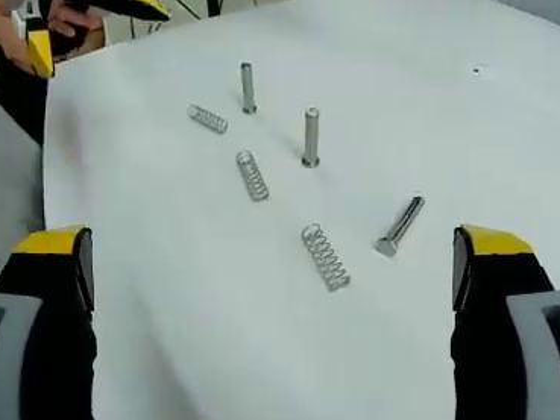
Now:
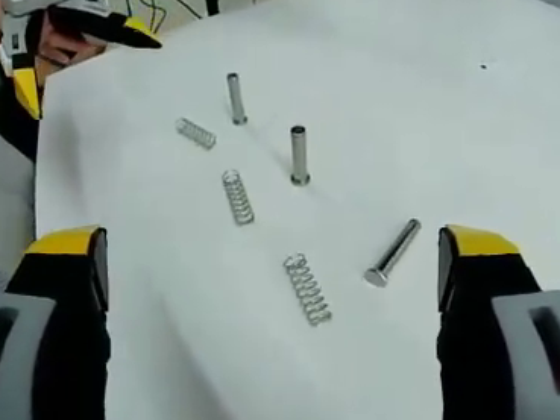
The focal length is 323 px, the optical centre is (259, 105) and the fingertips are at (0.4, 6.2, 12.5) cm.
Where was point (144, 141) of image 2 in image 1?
[155, 127]
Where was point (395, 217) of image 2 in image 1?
[399, 198]
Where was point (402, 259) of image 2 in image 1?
[408, 230]
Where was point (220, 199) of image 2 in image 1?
[234, 178]
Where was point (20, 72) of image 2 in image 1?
[35, 33]
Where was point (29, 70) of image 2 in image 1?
[44, 32]
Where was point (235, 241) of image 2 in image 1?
[250, 216]
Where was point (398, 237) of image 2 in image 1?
[404, 212]
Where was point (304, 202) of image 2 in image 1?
[314, 182]
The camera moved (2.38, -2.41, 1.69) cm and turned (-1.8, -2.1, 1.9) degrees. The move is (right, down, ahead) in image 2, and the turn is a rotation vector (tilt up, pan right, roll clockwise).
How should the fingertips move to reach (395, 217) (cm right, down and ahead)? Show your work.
Same point in image 1: (399, 198)
Lens distortion: too large to triangulate
Estimated depth ≈ 23.1 cm
Right of the camera ≈ 10.8 cm
Down from the camera ≈ 9.0 cm
Offset = (right, down, depth) − fingertips = (10.8, 9.0, 23.1) − (0.4, 6.2, 12.5) = (10.4, 2.8, 10.6) cm
If I closed now, would that point be between the fingertips? no
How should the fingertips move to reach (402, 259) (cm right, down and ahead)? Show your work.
Same point in image 1: (408, 230)
Lens distortion: too large to triangulate
Estimated depth ≈ 19.8 cm
Right of the camera ≈ 10.3 cm
Down from the camera ≈ 11.2 cm
Offset = (right, down, depth) − fingertips = (10.3, 11.2, 19.8) − (0.4, 6.2, 12.5) = (9.9, 5.0, 7.3) cm
If I closed now, would that point be between the fingertips? no
